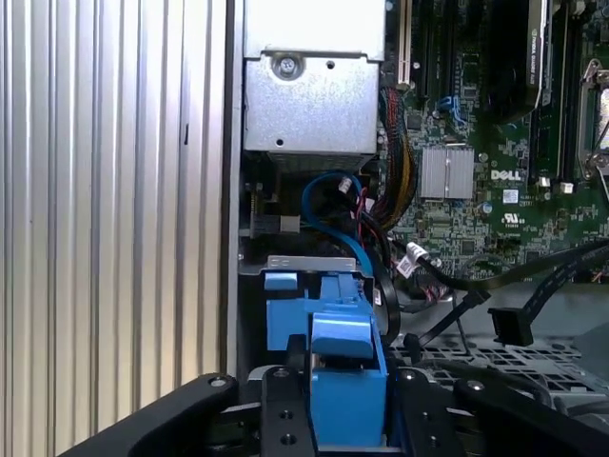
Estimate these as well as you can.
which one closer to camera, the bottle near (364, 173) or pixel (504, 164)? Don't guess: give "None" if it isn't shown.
None
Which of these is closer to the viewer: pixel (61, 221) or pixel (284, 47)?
pixel (284, 47)
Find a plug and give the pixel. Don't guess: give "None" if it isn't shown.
(513, 328)
